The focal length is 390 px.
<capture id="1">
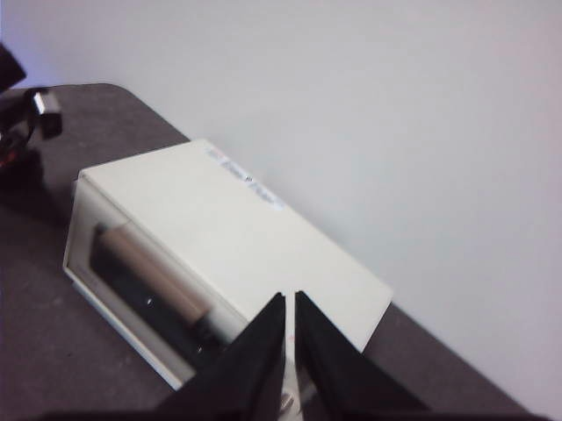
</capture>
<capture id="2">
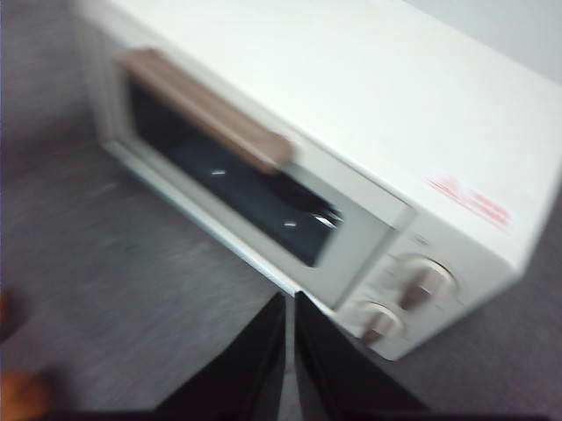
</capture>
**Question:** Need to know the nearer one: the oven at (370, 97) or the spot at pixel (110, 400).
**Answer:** the oven at (370, 97)

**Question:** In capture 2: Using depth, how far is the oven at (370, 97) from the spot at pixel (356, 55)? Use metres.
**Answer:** 0.046 metres

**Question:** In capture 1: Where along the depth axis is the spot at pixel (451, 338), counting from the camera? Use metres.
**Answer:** 0.799 metres

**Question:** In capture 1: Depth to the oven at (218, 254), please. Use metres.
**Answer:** 0.434 metres

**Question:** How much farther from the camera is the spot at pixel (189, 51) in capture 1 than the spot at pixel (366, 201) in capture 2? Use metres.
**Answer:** 0.621 metres

